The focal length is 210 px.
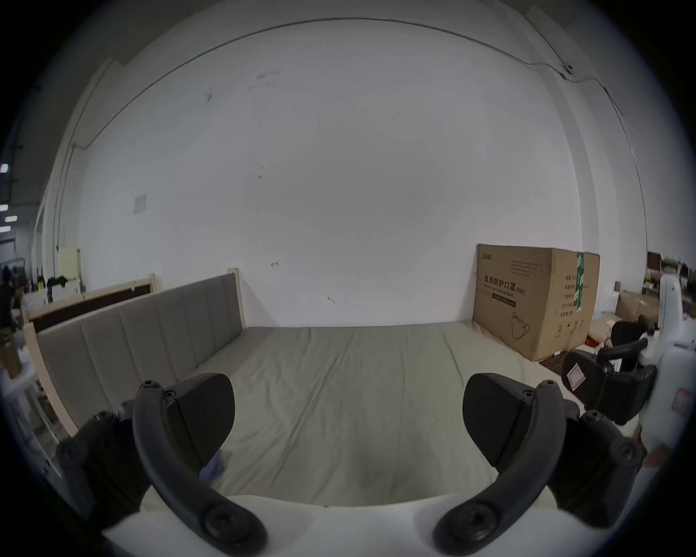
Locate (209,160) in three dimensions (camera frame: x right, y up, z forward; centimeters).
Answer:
(-97.6, 83.4, 107.5)

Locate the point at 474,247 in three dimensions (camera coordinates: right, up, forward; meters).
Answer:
(0.801, 0.205, 1.142)

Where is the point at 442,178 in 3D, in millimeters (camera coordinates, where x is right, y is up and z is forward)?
(573, 615, 1078)

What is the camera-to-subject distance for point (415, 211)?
1.120m

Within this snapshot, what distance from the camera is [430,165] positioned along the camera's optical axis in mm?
1067

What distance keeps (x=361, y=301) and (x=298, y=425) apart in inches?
32.31

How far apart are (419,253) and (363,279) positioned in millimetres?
368

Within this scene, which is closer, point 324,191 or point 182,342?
point 182,342

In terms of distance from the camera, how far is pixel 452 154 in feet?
3.427

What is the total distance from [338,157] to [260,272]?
0.835 metres

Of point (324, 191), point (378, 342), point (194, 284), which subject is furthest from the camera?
point (324, 191)

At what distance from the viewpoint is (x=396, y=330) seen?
3.680 feet

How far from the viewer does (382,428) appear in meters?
0.453

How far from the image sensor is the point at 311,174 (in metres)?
1.096

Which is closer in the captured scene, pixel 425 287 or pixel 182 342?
pixel 182 342

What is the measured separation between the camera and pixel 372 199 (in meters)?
1.115

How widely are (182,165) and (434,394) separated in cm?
204.5

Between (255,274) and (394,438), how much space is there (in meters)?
1.128

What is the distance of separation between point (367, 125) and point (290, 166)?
53.7cm

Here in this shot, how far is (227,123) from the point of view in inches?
40.60

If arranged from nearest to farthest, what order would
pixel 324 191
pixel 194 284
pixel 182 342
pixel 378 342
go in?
pixel 182 342 < pixel 194 284 < pixel 378 342 < pixel 324 191

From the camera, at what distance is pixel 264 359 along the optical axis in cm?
82.2

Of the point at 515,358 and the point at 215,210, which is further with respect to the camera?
the point at 215,210
